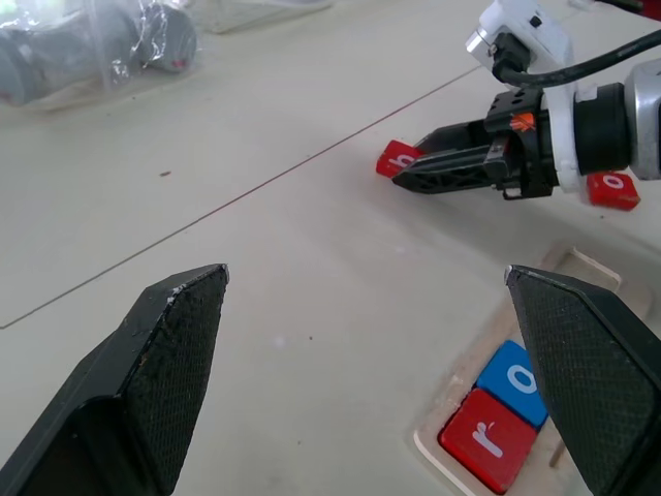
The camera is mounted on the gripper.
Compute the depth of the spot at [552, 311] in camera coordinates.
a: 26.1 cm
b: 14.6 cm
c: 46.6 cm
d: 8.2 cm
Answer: d
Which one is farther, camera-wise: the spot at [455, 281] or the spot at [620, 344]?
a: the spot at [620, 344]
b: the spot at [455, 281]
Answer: b
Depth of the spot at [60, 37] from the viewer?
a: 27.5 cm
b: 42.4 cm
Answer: a
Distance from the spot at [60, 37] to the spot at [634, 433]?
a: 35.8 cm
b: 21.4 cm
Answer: a
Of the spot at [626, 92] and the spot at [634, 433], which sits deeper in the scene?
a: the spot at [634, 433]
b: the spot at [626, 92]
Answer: b
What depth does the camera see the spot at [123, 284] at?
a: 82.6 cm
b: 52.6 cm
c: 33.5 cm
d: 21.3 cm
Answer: d
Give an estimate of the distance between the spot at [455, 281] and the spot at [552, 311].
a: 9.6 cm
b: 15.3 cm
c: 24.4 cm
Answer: b
